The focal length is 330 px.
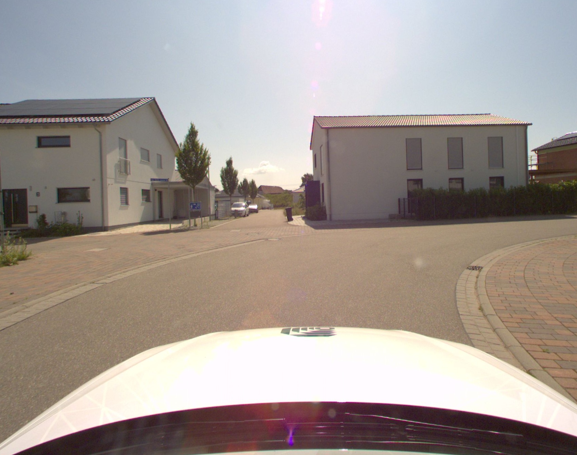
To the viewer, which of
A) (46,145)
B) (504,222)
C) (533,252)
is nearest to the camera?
(533,252)

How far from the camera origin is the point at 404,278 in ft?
21.2

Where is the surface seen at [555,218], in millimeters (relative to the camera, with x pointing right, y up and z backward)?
(14099, 454, -16763)

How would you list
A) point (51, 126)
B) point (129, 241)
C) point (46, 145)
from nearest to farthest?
point (129, 241) < point (51, 126) < point (46, 145)

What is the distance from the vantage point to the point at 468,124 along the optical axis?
2088 cm

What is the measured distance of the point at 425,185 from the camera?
21392 millimetres

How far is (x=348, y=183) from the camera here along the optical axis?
21264 mm

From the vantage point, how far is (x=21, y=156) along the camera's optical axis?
18837 mm

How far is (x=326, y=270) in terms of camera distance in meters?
7.30

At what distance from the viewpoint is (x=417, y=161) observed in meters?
21.3

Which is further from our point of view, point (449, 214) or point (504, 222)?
point (449, 214)

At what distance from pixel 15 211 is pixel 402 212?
75.6ft

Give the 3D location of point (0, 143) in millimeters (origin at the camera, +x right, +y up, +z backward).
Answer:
(-15937, 4646, -18778)

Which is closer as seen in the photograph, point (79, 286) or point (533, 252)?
point (79, 286)

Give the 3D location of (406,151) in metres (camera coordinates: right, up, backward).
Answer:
(7.81, 4.95, -21.15)

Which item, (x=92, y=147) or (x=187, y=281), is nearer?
(x=187, y=281)

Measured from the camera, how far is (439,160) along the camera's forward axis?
21.2 metres

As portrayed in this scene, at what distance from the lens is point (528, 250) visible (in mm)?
9059

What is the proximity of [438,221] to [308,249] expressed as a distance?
10.5 m

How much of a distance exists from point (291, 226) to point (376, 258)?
9.38 m

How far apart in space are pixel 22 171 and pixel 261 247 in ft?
53.6

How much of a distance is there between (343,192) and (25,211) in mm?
18558

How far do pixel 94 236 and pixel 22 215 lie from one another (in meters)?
6.21
